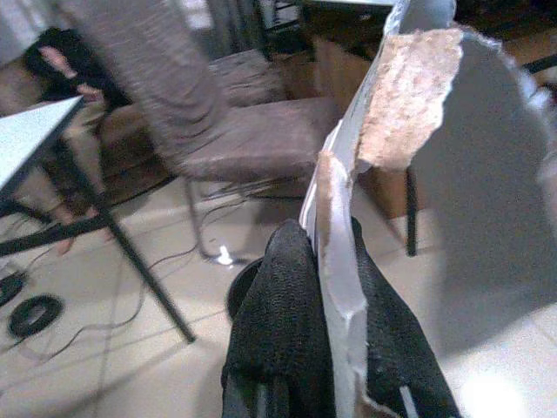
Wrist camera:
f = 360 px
the torn whitish sheet at pixel (409, 87) z-depth = 76 mm
est. distance the surface at (188, 72) to the surface at (204, 169) = 349 mm
the torn whitish sheet at pixel (409, 87) → the surface at (407, 138) length = 11 mm
